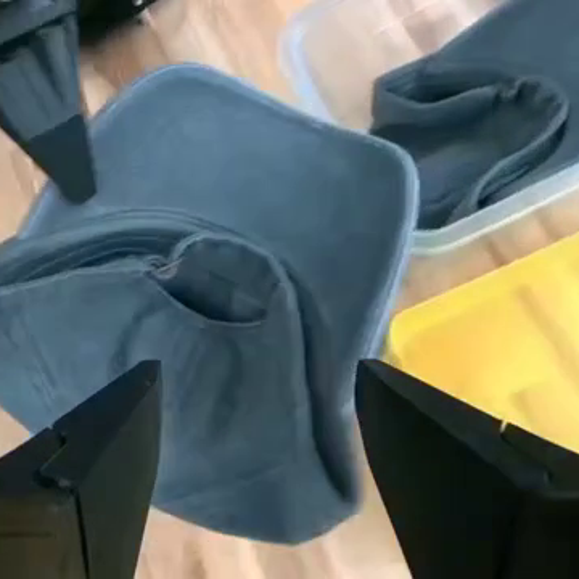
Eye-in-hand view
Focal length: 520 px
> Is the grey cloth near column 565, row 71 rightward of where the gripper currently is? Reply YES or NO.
YES
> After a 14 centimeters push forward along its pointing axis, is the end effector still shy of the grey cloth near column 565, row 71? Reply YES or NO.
YES
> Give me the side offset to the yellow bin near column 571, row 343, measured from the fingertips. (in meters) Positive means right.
+0.249
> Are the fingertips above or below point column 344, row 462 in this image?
above
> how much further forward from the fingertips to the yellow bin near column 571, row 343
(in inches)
9.7
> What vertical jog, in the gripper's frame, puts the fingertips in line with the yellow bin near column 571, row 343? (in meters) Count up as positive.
-0.113
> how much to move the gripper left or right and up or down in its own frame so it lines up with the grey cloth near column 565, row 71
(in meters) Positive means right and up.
+0.226, +0.073
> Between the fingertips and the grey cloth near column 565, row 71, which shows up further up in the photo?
the grey cloth near column 565, row 71
